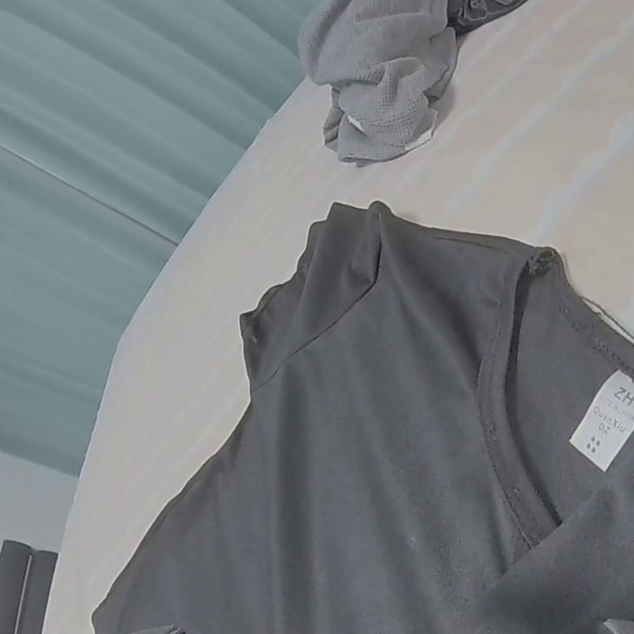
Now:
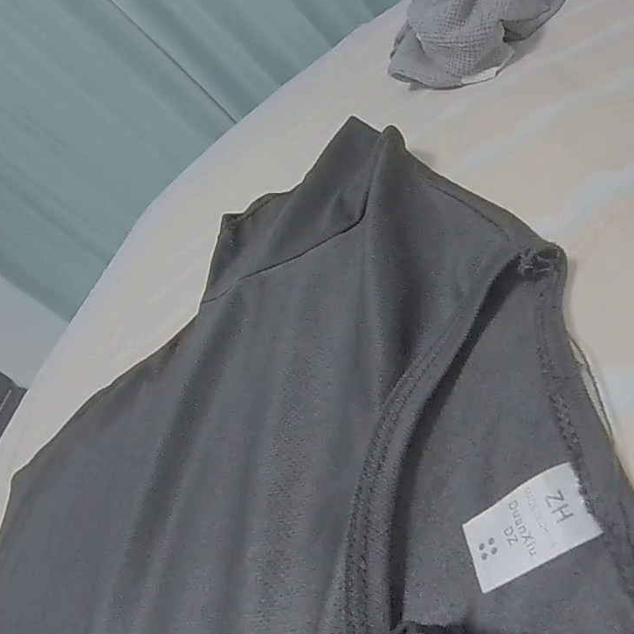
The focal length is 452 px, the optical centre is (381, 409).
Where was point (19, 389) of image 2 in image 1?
[42, 552]
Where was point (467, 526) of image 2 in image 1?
[572, 438]
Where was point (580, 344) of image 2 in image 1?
[592, 302]
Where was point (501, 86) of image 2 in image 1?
[441, 144]
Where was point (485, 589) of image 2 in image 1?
[604, 467]
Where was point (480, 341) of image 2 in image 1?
[522, 326]
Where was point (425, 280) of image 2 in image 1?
[460, 303]
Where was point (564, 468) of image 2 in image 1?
[617, 374]
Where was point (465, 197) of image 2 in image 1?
[461, 236]
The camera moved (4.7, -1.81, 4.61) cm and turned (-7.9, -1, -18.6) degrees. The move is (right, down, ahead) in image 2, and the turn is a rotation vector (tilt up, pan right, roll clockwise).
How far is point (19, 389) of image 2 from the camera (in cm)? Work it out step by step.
Match in image 1: (42, 552)
Lens distortion: too large to triangulate
Depth by eye ≈ 197.0 cm
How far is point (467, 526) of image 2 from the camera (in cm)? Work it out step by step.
Match in image 1: (572, 438)
Lens distortion: too large to triangulate
Depth by eye ≈ 11.1 cm
